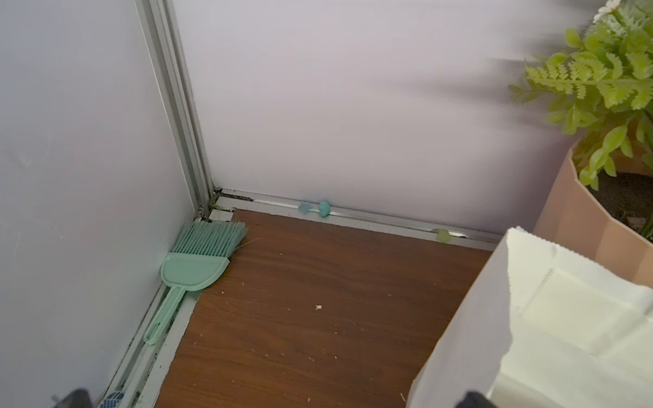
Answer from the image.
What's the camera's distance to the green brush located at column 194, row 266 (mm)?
507 mm

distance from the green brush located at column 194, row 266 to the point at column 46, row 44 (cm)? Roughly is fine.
32 cm

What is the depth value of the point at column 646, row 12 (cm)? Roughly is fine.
29 cm

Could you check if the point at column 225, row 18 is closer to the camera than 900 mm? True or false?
True

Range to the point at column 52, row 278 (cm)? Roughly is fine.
33 cm

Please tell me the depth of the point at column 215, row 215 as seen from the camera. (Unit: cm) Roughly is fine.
58 cm

